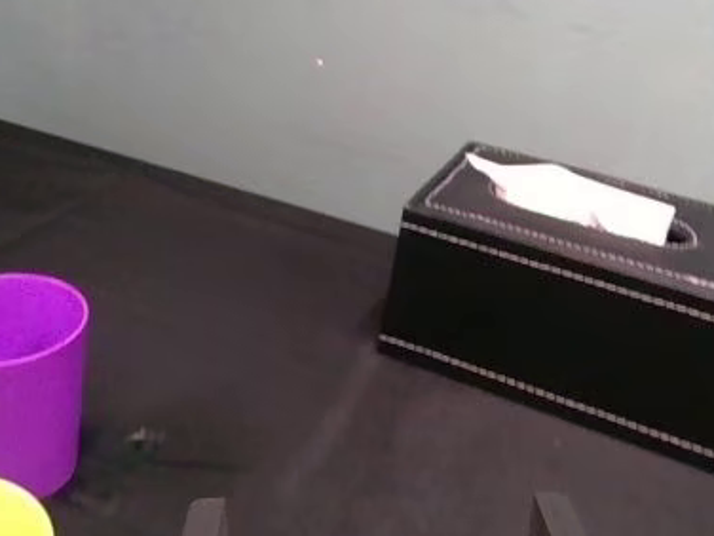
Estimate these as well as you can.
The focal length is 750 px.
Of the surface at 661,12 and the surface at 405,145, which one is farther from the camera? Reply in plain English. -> Checking the surface at 405,145 against the surface at 661,12, the farther from the camera turns out to be the surface at 405,145.
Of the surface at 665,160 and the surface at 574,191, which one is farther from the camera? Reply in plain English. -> Checking the surface at 574,191 against the surface at 665,160, the farther from the camera turns out to be the surface at 665,160.
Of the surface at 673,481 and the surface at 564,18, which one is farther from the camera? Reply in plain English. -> Checking the surface at 564,18 against the surface at 673,481, the farther from the camera turns out to be the surface at 564,18.
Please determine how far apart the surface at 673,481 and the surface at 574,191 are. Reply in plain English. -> Straight-line distance, the surface at 673,481 to the surface at 574,191: 16.1 centimetres.
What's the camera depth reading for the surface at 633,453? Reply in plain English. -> The z-distance from the camera to the surface at 633,453 is 39.4 centimetres.
